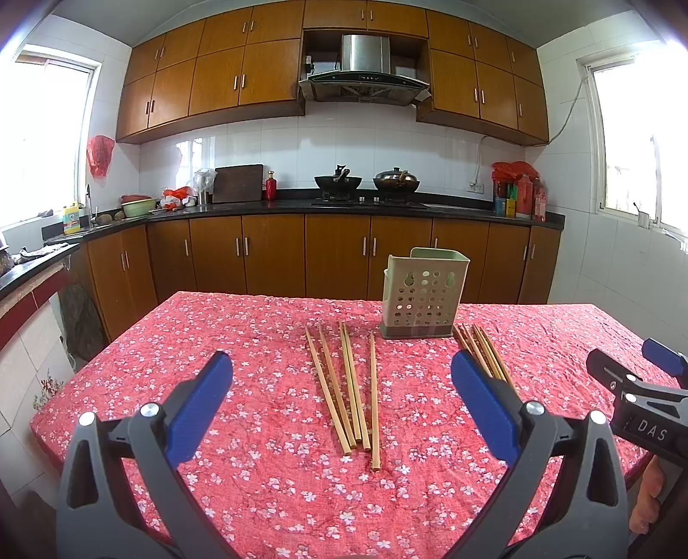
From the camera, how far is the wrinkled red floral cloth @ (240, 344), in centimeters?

Somewhere near 39 centimeters.

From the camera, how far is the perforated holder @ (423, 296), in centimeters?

Somewhere near 40 centimeters.

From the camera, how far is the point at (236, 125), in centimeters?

Somewhere near 173 centimeters.

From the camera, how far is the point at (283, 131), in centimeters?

Somewhere near 177 centimeters.

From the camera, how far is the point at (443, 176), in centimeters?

Somewhere near 190 centimeters.

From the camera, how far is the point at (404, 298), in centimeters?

Somewhere near 40 centimeters.

